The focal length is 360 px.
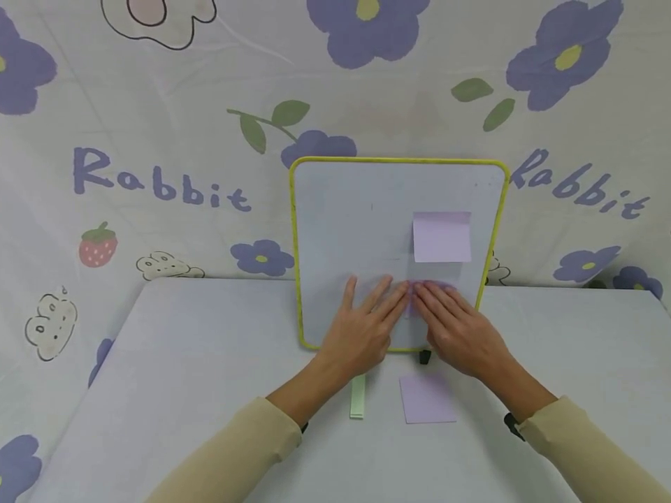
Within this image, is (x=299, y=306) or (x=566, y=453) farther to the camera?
(x=299, y=306)

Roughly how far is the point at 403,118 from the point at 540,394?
0.411 metres

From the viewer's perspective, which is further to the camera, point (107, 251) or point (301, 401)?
point (107, 251)

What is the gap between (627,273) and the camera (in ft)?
2.444

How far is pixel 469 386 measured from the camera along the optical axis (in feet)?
1.903

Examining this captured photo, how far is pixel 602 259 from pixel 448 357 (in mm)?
403

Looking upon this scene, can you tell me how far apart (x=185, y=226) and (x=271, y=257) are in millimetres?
159

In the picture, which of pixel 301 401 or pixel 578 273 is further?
pixel 578 273

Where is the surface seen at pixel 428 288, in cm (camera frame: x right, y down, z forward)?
(13.6, 6.0, 52.5)

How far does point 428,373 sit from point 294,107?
1.601ft

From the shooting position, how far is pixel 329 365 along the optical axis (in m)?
0.436

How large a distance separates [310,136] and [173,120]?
0.174 metres

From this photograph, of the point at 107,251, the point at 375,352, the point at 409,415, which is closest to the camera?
the point at 375,352

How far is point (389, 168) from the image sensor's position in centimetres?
46.2

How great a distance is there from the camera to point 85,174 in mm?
541

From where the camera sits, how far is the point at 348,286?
51.1cm

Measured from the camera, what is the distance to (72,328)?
56.1 cm

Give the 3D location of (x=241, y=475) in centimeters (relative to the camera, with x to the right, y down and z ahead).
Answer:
(-9.1, 24.2, 36.1)

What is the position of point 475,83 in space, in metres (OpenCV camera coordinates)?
(0.161, -0.214, 0.409)

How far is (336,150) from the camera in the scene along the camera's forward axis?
48.4 cm

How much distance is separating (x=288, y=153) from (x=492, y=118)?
0.265 metres

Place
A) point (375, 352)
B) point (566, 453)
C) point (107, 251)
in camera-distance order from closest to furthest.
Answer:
point (566, 453), point (375, 352), point (107, 251)

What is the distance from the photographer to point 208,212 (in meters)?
0.605
